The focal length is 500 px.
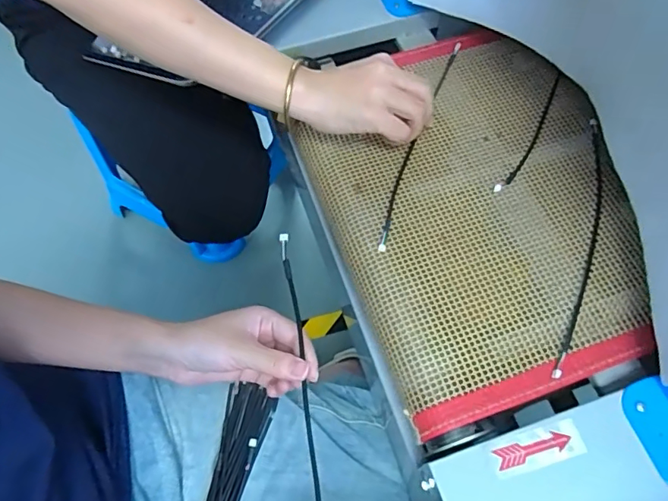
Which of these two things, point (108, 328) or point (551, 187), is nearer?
point (108, 328)

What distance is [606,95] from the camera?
42.4 cm

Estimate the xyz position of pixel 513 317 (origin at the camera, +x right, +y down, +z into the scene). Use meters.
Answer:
(0.154, 0.057, 0.425)

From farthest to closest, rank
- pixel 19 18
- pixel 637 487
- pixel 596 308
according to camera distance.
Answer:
pixel 19 18, pixel 596 308, pixel 637 487

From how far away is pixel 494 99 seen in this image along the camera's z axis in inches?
21.07

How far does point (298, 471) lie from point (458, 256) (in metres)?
0.259

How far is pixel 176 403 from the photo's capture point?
457mm

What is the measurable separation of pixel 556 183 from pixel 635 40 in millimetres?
151

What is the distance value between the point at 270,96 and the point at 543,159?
277mm

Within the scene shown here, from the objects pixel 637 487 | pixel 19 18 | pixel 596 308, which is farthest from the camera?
pixel 19 18

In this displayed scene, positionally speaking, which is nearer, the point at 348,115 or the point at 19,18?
the point at 348,115

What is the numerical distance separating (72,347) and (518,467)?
1.114 feet

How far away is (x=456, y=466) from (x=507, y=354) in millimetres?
102

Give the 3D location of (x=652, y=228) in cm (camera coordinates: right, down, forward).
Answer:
(25.2, -1.8, 39.3)

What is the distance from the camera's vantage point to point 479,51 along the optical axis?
566mm

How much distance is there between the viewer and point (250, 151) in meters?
0.680

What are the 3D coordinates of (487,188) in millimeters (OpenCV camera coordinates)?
(149, -60, 481)

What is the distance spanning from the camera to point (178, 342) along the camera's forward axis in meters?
0.362

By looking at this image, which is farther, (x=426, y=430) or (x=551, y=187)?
(x=551, y=187)

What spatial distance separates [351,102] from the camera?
1.437 ft

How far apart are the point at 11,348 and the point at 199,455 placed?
0.179m

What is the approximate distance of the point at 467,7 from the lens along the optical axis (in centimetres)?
51.1

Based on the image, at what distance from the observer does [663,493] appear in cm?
34.8
